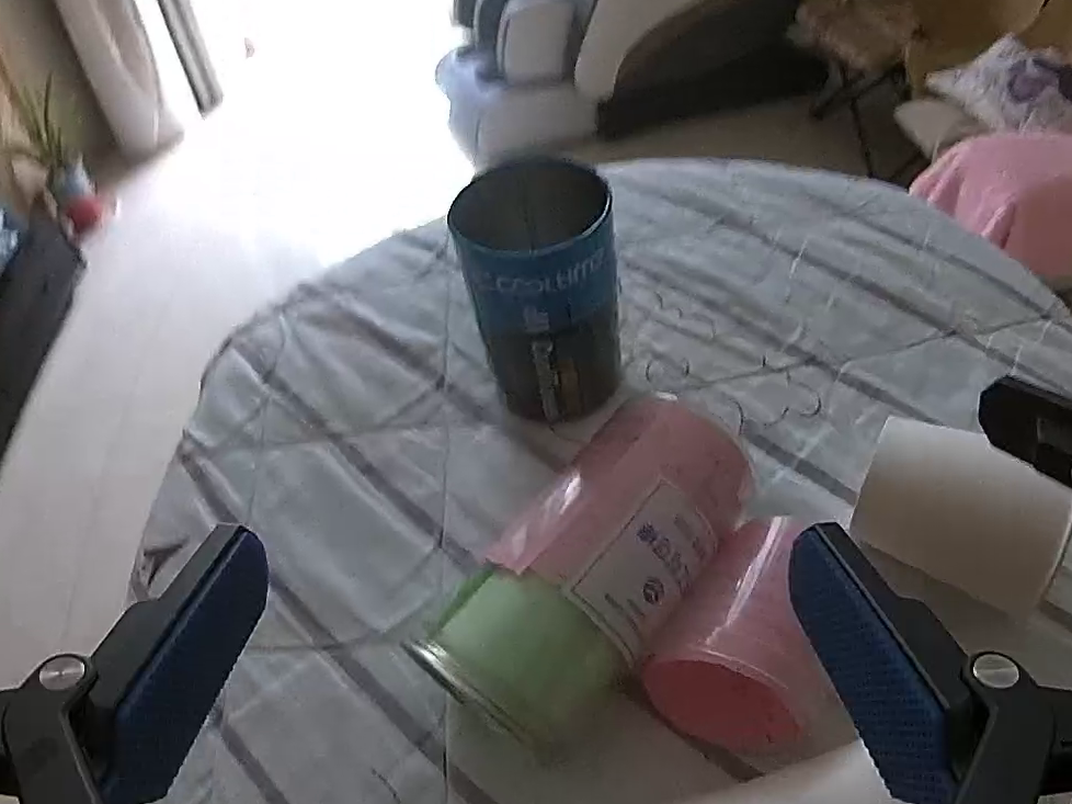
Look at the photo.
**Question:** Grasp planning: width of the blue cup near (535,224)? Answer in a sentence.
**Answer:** A gripper closing on the blue cup near (535,224) needs an opening of about 2.4 inches.

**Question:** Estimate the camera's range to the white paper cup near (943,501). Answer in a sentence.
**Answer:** The white paper cup near (943,501) has a depth from the camera of 8.3 inches.

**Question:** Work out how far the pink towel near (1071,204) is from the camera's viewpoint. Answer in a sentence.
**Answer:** Relative to the camera, the pink towel near (1071,204) sits at a depth of 25.4 inches.

